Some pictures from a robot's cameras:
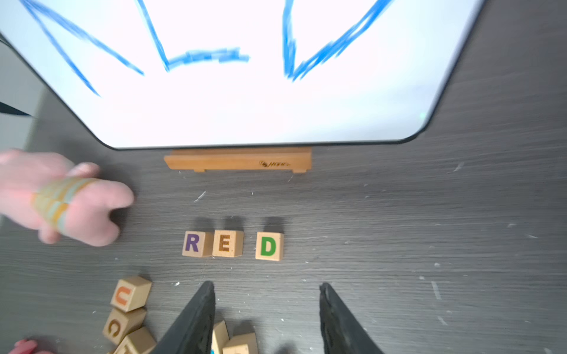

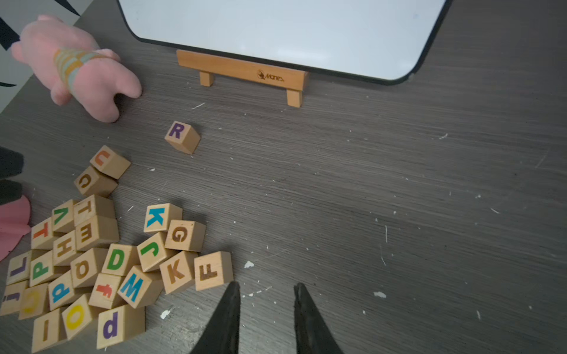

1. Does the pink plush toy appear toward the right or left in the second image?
left
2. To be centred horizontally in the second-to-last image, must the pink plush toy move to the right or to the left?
right
